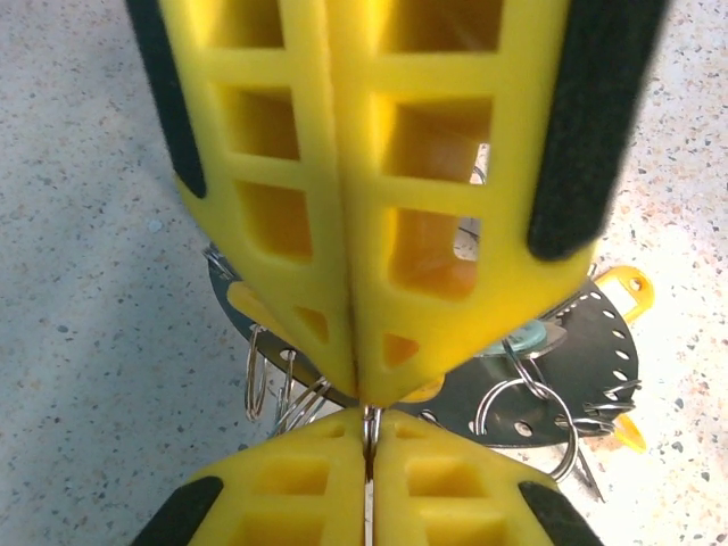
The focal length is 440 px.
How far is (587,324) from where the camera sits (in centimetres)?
18.4

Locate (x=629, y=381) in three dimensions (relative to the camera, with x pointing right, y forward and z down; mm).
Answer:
(105, 173, 43)

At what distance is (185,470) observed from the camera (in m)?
0.182

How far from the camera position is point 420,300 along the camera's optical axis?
0.048 meters

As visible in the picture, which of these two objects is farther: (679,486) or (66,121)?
(66,121)

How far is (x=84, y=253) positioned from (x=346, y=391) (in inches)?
8.27

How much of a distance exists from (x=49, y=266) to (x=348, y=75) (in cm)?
23.7

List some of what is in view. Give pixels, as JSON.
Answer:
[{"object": "keyring", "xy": [568, 353]}]

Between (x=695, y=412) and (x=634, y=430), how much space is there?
26 millimetres

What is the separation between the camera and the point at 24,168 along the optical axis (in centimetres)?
23.9

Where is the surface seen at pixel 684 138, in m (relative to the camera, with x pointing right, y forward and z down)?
(0.154, 0.211, -0.065)

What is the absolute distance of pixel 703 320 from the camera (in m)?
0.184

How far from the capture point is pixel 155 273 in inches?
8.36

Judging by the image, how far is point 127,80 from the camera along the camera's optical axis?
25.4 cm

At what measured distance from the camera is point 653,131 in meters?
0.214

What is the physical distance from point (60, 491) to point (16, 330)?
0.079 meters

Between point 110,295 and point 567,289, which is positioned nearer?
point 567,289

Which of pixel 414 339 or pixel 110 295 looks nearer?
pixel 414 339
